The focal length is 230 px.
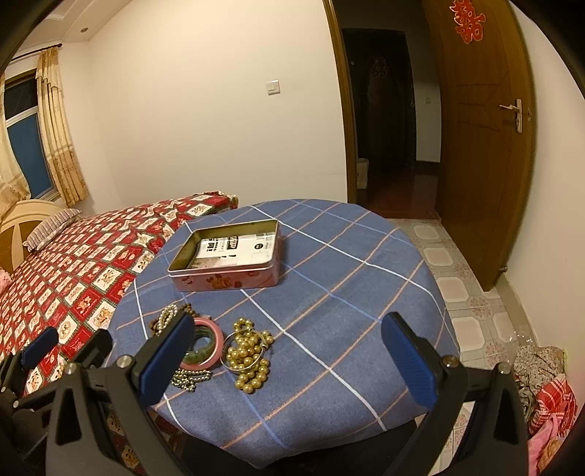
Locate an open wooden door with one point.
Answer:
[482, 146]

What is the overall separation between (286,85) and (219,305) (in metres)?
1.466

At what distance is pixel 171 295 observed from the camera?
1.230 ft

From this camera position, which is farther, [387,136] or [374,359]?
[387,136]

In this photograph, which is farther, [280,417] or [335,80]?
[335,80]

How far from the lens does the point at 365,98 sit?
7.515ft

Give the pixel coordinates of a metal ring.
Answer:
(248, 353)

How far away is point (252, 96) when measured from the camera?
128.4 centimetres

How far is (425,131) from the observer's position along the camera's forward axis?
92.83 inches

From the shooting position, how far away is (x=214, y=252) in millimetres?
473

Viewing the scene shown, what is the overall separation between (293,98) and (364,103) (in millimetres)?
1710

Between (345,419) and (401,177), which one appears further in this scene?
(401,177)

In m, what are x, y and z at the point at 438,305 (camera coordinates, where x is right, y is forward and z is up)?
(0.222, 0.265, -0.082)

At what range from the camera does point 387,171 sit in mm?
2621

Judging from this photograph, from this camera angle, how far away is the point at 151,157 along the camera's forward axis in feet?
5.494

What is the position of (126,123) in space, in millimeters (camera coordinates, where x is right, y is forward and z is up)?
(-1533, 1481, 1215)

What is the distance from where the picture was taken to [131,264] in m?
0.491

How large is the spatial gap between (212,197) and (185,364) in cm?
72.3

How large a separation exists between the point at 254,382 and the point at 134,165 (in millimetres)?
2346
